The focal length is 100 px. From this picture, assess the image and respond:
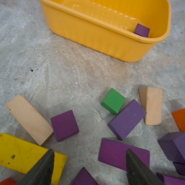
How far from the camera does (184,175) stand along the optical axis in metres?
0.145

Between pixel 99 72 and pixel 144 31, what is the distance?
0.127m

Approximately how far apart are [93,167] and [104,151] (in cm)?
2.5

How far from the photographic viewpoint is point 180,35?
0.284 m

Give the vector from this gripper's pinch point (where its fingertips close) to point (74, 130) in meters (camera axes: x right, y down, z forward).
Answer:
(-0.021, -0.008, 0.035)

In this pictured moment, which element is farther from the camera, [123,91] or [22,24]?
[22,24]

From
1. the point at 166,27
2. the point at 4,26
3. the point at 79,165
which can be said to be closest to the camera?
the point at 79,165

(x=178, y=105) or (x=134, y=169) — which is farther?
(x=178, y=105)

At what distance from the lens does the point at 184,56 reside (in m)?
0.255

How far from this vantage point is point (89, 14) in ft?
0.851

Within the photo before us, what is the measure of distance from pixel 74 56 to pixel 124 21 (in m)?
0.165

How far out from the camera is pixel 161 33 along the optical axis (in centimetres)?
19.0

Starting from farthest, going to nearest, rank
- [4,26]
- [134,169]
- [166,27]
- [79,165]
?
[4,26]
[166,27]
[79,165]
[134,169]

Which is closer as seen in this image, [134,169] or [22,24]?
[134,169]

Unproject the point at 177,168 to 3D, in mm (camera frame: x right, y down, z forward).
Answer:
(124, 104, 152)

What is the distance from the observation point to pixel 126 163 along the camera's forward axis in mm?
93

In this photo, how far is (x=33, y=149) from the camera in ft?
0.414

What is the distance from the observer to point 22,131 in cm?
14.5

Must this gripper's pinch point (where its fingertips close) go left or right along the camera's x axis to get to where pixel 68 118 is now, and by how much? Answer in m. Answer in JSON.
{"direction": "left", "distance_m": 0.029}

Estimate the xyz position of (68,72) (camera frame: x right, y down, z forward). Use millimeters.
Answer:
(-45, -35, 192)

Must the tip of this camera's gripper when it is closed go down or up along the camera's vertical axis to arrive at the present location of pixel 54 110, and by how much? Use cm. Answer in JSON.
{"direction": "up", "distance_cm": 2.4}

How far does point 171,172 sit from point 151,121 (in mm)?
70

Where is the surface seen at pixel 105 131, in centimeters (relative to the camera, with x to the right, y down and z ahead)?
(2.0, 5.7, 16.1)

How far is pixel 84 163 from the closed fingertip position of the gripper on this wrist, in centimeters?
6.2

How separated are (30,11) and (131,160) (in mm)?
329

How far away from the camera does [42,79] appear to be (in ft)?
0.589

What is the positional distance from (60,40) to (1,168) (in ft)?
0.718
